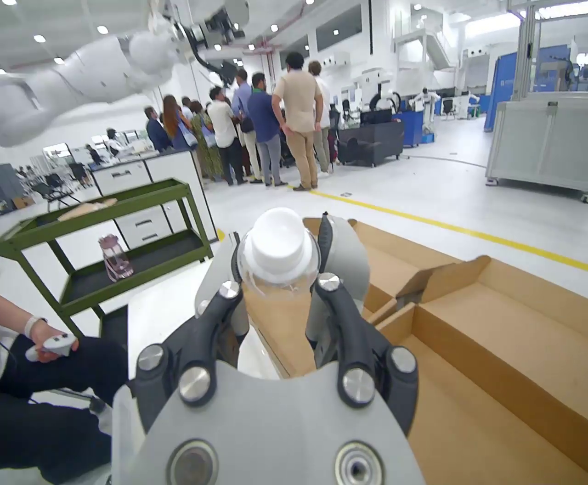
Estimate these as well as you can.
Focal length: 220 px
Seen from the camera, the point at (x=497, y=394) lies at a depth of 25 cm.
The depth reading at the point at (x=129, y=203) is 84 cm.
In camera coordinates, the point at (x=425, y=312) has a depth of 33 cm.
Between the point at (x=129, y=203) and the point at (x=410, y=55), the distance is 673 cm.
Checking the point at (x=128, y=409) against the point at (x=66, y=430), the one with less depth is the point at (x=128, y=409).
